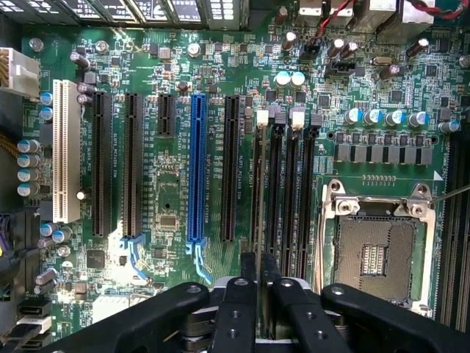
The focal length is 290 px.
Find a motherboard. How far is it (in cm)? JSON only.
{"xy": [194, 150], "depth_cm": 17.6}
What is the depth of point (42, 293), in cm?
18.4
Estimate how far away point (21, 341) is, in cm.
17.3
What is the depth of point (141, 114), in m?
0.18
